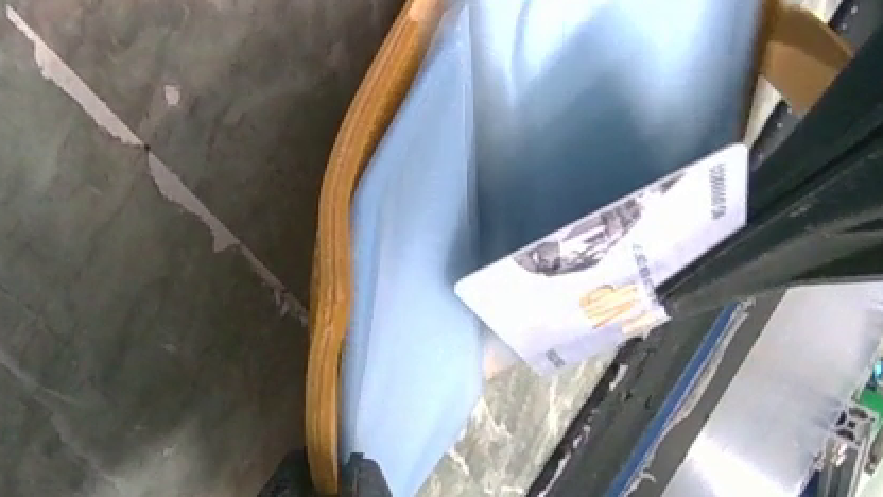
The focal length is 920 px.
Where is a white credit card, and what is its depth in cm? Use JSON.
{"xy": [601, 258], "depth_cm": 17.7}
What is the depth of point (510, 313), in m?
0.183
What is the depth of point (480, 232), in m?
0.174
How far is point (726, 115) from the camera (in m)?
0.200
